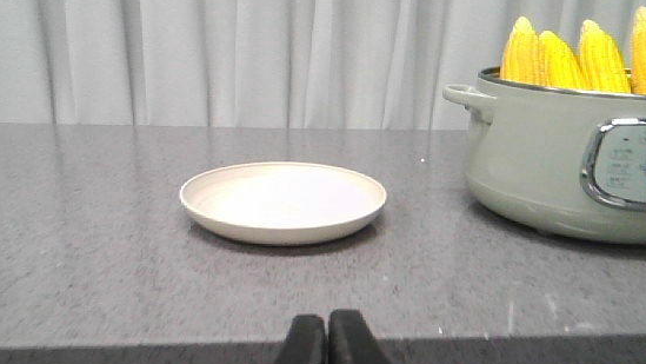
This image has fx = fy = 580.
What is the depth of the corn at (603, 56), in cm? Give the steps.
Actual size ≈ 4.5 cm
Edges: (579, 63), (622, 52)
Size in pixels = sqrt((622 - 579)^2 + (63 - 52)^2) = 44 px
Distance = focal length * actual size / size in pixels = 580 * 4.5 / 44 = 59.3 cm
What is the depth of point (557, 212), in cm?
49.7
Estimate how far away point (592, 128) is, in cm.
47.0
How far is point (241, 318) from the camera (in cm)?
39.3
